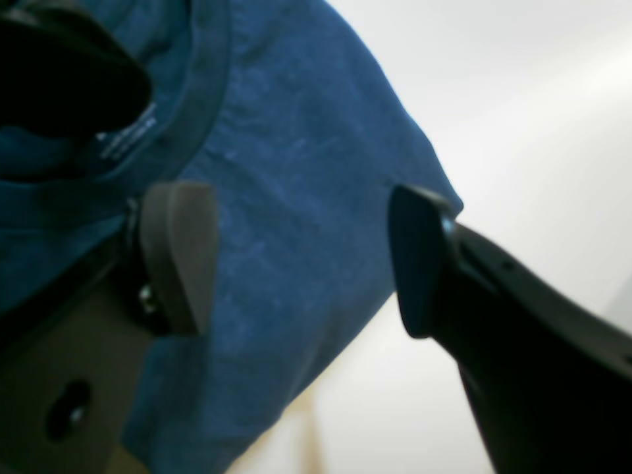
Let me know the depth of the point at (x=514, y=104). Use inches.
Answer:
10.4
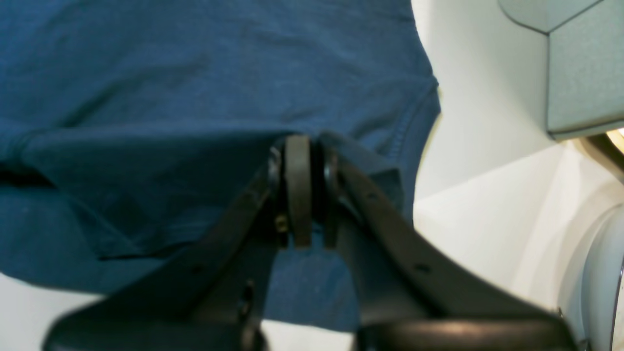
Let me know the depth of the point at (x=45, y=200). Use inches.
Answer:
6.4
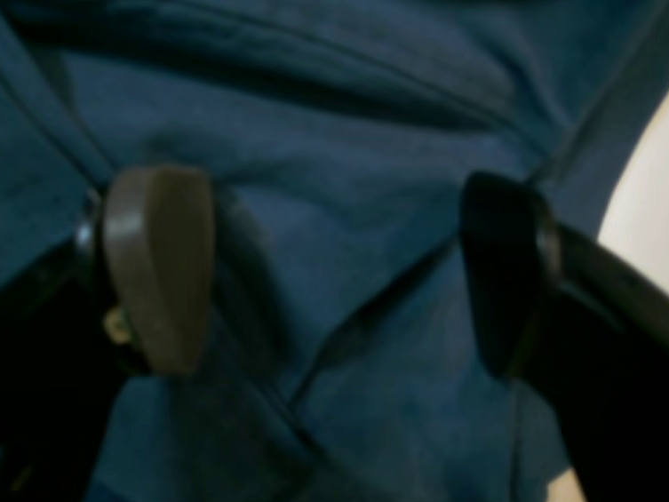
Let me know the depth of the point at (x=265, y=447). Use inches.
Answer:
4.7
